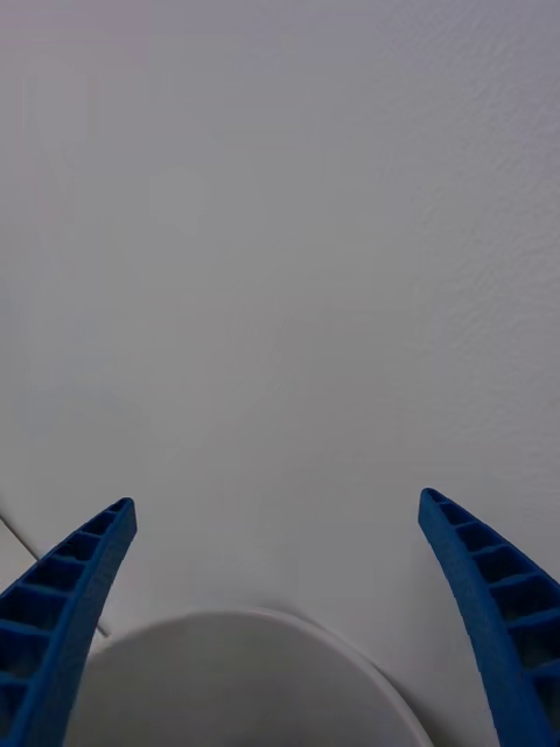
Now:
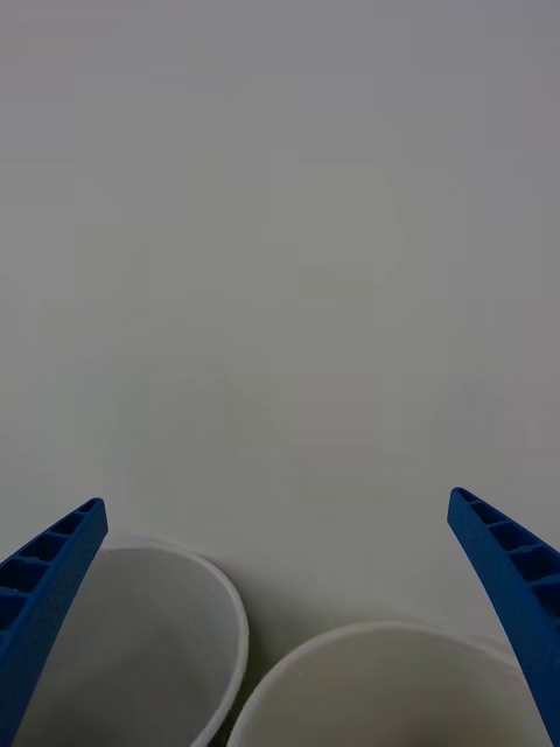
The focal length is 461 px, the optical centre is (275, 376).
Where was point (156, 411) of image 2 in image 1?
[341, 433]
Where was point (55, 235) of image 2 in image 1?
[219, 121]
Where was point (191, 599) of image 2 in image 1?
[341, 714]
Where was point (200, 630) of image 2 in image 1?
out of view
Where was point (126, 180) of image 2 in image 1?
[371, 2]
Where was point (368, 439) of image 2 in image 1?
out of view
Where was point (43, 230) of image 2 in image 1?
[201, 113]
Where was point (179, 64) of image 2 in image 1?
out of view
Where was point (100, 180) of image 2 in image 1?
[317, 9]
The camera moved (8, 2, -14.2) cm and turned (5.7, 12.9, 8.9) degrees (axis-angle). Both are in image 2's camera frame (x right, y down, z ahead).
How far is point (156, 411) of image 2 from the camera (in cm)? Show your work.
Same point in image 1: (341, 433)
Lens distortion: small
With the camera's turn undone = (341, 433) rotated by (-5.7, -12.9, -8.9) degrees = (249, 477)
Shift in x = 249 - 156 = 93 px
Pixels from centre = 249 - 275 = -26 px
Depth = (focal length × move right - pixels from centre × move ahead) / shift = (461 × 8 - (-26) × (-14.2)) / 93 = (3688 - 369.2) / 93 = 3318.8 / 93 = 35.7 cm
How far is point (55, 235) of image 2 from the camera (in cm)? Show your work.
Same point in image 1: (219, 121)
Lens distortion: small
With the camera's turn undone = (219, 121) rotated by (-5.7, -12.9, -8.9) degrees = (78, 184)
Shift in y = 184 - 235 = -51 px
Pixels from centre = 184 - 376 = -192 px
Depth = (focal length × move down - pixels from centre × move ahead) / shift = (461 × 2 - (-192) × (-14.2)) / (-51) = (922 - 2726.4) / (-51) = -1804.4 / (-51) = 35.4 cm
